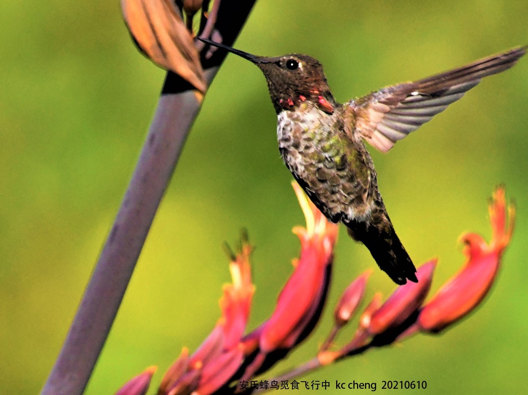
Longest side of the pink flower bud @ (472, 271) — how long? Roughly is fine. Tell me briefly.
Answer:
Estimated 5 centimetres.
What depth does the camera see the red tubular flower @ (302, 280) at? Roughly is fine. Tell me briefly.
Answer:
Around 35 centimetres.
Please determine how far apart the pink flower bud @ (472, 271) and the red tubular flower @ (302, 280) are. Roughly is fine. Tell me briefly.
Answer:
Roughly 6 centimetres in a straight line.
